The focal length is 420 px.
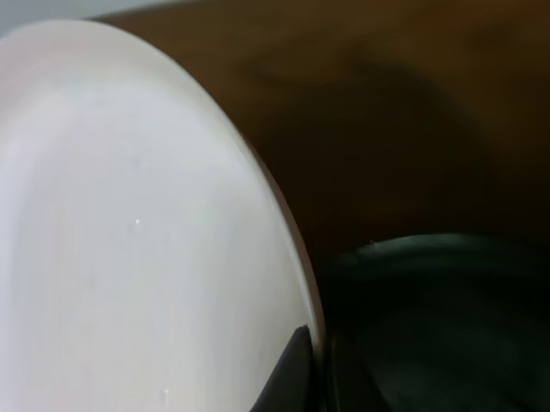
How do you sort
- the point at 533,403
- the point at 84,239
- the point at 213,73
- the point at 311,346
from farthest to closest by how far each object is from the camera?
the point at 213,73 > the point at 533,403 > the point at 84,239 > the point at 311,346

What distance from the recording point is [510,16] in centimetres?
31.3

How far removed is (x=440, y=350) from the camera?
0.807ft

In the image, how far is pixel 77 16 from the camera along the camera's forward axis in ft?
1.613

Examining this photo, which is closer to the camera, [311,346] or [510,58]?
[311,346]

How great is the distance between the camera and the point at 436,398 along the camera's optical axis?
0.781 ft

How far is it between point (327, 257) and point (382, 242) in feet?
0.134

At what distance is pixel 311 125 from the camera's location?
0.342m

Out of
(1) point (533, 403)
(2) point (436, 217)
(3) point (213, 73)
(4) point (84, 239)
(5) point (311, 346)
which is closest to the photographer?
(5) point (311, 346)

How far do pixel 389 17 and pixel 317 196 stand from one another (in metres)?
0.172

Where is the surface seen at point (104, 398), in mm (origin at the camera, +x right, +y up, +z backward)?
(-57, -65, -147)

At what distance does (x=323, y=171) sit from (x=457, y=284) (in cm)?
12.7

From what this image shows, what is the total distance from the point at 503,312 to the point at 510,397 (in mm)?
47

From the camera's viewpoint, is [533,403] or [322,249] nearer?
[533,403]

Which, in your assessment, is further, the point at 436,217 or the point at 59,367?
the point at 436,217

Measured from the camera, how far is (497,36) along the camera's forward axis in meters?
0.310

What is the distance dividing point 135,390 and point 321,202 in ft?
0.654

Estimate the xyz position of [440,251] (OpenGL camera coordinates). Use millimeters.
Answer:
(108, -30, -266)

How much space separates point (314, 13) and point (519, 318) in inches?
11.99

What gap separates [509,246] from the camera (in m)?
0.248

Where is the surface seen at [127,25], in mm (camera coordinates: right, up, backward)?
(-159, 197, -472)

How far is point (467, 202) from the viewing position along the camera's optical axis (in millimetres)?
274

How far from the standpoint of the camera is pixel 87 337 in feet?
0.483
